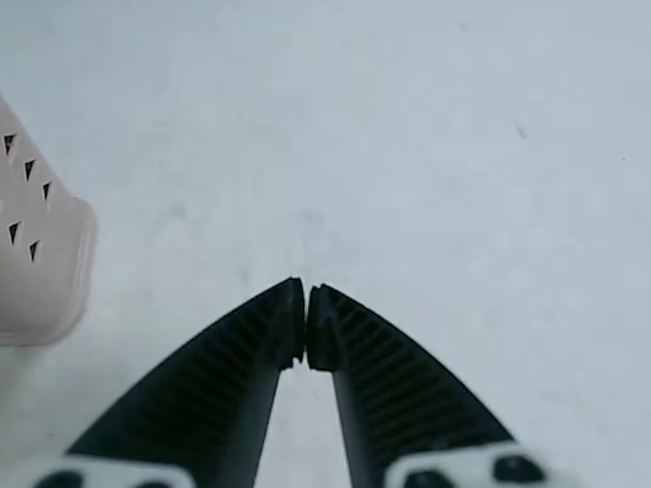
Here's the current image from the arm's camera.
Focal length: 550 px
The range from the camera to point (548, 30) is 33.0 centimeters.
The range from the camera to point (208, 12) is 33.3 centimeters.
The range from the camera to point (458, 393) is 9.6 centimeters.
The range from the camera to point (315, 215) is 27.3 centimeters.
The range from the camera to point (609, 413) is 23.3 centimeters.
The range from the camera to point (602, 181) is 28.3 centimeters.
